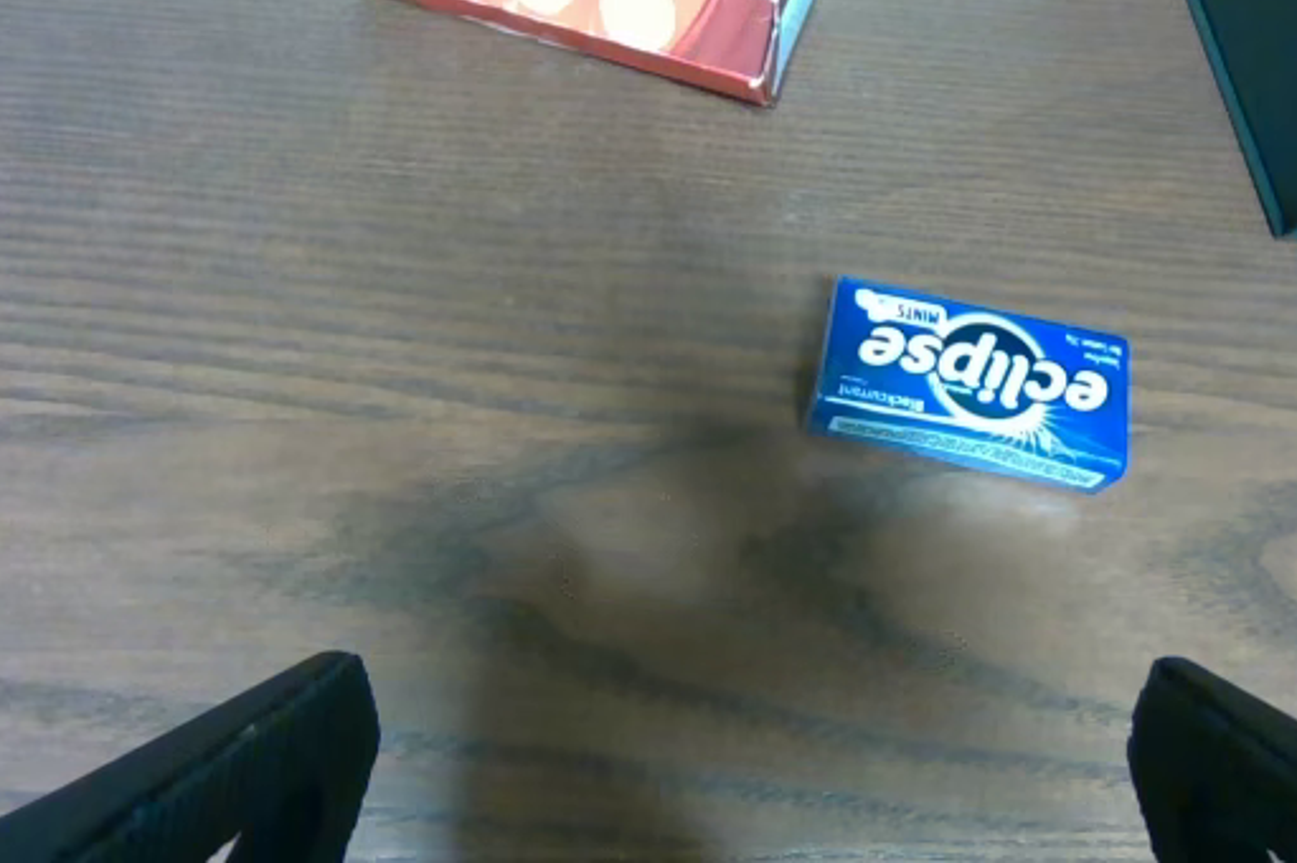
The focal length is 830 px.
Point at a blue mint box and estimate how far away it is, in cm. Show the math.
Position in the image: (970, 384)
Endpoints: (823, 353), (1128, 419)
Size in the image = sqrt((1128 - 823)^2 + (419 - 353)^2) = 312 px
Actual size ≈ 7.6 cm
Depth = focal length * actual size / size in the image = 830 * 7.6 / 312 = 20.2 cm
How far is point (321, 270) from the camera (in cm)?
22.2
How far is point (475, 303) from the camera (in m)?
0.222
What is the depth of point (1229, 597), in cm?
20.6
